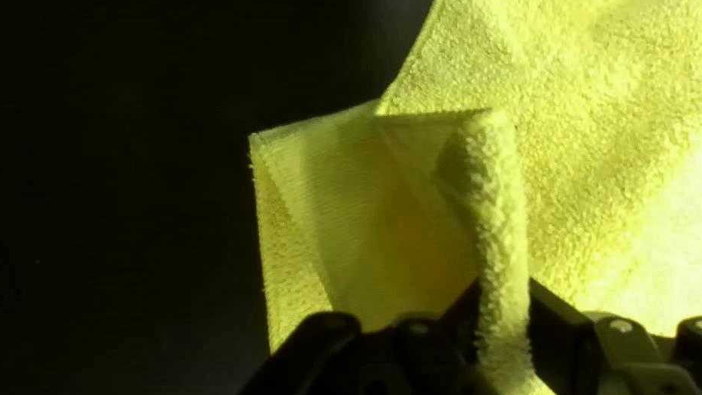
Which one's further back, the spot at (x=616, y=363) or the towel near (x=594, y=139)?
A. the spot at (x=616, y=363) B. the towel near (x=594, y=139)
B

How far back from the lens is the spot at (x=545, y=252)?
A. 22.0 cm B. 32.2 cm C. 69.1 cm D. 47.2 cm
A

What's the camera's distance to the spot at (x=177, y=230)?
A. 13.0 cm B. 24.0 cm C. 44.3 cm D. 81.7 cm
B

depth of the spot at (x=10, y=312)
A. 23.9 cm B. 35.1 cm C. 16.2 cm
A

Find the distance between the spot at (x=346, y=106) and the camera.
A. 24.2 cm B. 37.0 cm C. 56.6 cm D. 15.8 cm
A

